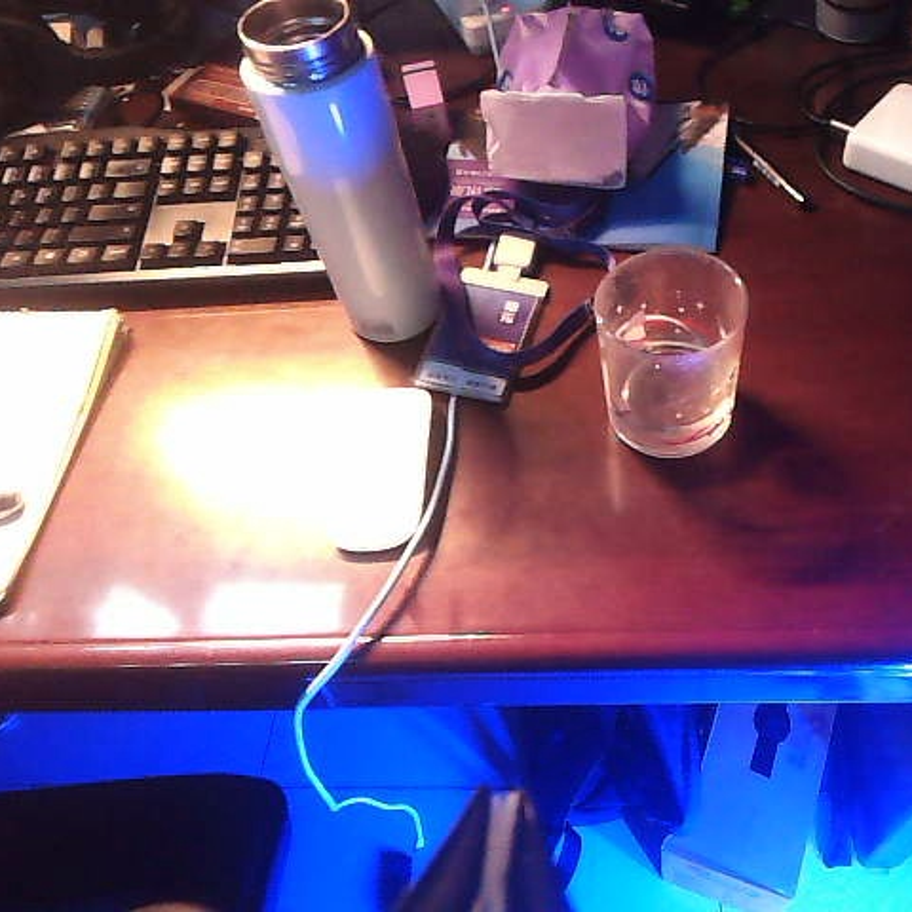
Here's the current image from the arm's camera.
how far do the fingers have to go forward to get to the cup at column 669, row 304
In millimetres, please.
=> 403 millimetres
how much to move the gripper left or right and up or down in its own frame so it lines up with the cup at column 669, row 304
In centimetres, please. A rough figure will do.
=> Right: 5 centimetres / down: 8 centimetres
